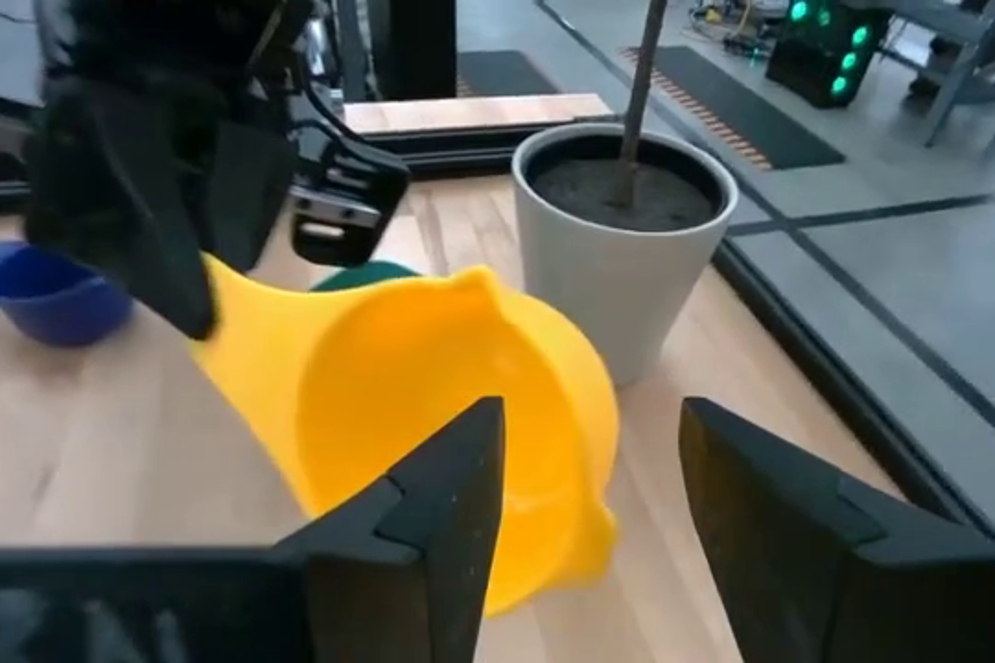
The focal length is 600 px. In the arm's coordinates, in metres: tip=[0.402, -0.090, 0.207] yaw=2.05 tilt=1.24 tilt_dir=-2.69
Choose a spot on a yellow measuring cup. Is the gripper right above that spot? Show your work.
Yellow measuring cup: at (347, 369)
Spot straight below the gripper: (583, 520)
Offset right in the image ≈ -0.058 m
Offset up in the image ≈ 0.037 m
Image right, in the arm's axes = (cos(yaw), sin(yaw)) = (cos(2.05), sin(2.05)) = (-0.461, 0.887)
Image up, in the arm's axes = (-sin(yaw), cos(yaw)) = (-0.887, -0.461)
Move = offset right × image right + offset up × image up = -0.058 × (-0.461, 0.887) + 0.037 × (-0.887, -0.461) = (-0.006, -0.069) m
Target = tip + move = (0.402, -0.090) + (-0.006, -0.069) = (0.396, -0.159) m
Distance to move = √((-0.006)² + (-0.069)²) = 0.069 m
Lined up (within 0.02 m)? 0.069 ≥ 0.02, so no
